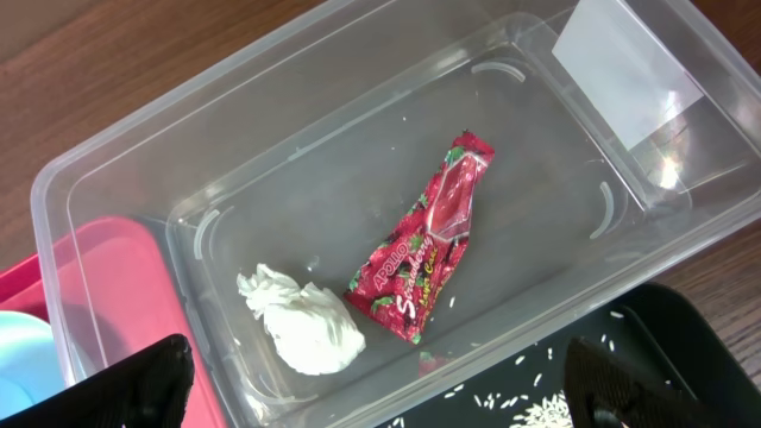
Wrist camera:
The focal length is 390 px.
the red wrapper at pixel <397, 283> L/R of the fingertips ... right
the red wrapper at pixel <397, 283> forward distance from tips along the gripper's axis (centimetres) ... 13.2
